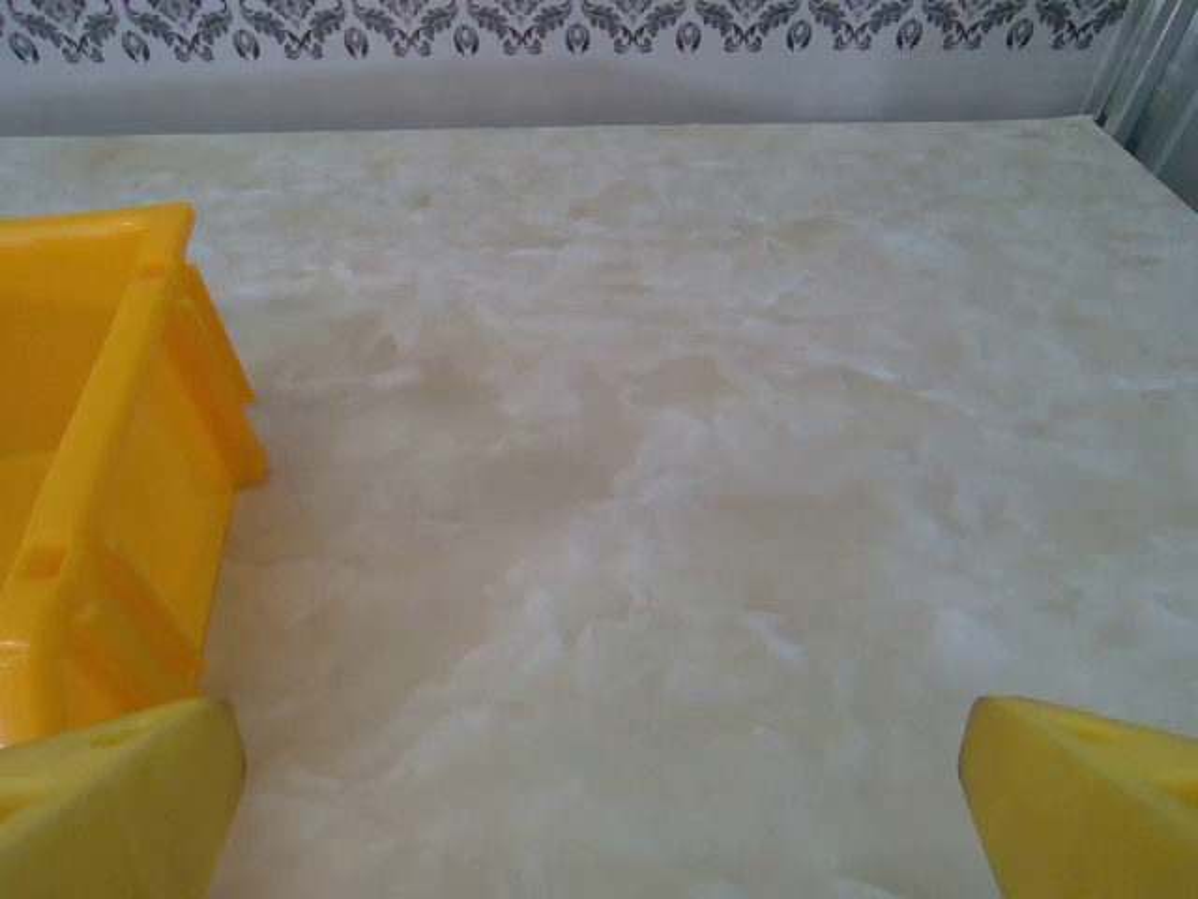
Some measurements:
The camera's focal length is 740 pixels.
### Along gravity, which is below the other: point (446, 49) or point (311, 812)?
Point (311, 812)

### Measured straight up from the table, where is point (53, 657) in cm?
~7.1 centimeters

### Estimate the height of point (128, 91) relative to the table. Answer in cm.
~1.9 centimeters

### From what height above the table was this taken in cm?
~17.6 centimeters

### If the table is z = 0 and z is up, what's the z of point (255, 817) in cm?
~0.0 centimeters

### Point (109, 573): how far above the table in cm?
~6.5 centimeters

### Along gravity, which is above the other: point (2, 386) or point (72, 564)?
Point (72, 564)

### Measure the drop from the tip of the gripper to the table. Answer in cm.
~8.4 centimeters

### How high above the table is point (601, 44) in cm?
~3.8 centimeters

